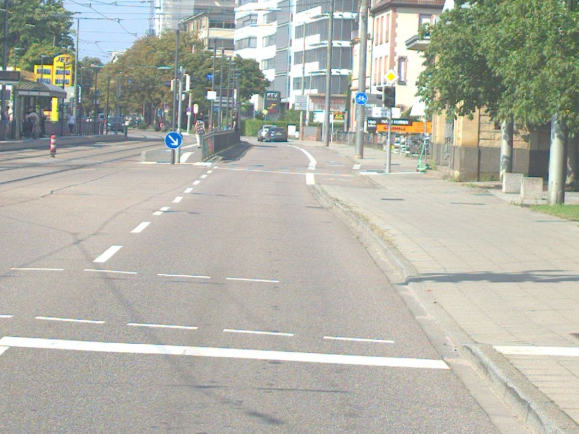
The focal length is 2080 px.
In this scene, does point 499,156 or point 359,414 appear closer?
point 359,414

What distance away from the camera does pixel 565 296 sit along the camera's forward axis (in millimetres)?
19075

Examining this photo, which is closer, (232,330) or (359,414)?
(359,414)

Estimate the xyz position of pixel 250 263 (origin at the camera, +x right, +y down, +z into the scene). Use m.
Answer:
(-0.41, 0.49, 22.08)

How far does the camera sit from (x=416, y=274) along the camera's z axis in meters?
21.9

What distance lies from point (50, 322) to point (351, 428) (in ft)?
16.0

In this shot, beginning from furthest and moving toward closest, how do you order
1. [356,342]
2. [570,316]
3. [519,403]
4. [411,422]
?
[570,316] → [356,342] → [519,403] → [411,422]

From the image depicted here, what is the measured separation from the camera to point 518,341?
1482cm

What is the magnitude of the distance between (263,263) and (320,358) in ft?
29.0

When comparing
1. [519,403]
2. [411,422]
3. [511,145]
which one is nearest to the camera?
[411,422]

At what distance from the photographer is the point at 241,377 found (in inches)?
486

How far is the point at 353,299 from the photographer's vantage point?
1840 centimetres

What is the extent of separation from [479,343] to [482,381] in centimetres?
244

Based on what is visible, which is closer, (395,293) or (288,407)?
(288,407)

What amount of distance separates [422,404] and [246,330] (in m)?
3.68

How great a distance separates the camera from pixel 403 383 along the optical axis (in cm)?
1262

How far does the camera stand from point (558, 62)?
42945 mm

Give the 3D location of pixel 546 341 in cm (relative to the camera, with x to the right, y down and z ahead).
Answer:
(182, 88, 1474)

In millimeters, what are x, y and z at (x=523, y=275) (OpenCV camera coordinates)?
(2355, 582, 20903)

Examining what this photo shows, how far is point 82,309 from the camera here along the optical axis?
15933 millimetres

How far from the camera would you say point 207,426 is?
1026 cm

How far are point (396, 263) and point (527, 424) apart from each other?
42.0 ft

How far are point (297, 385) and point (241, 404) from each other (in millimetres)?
976
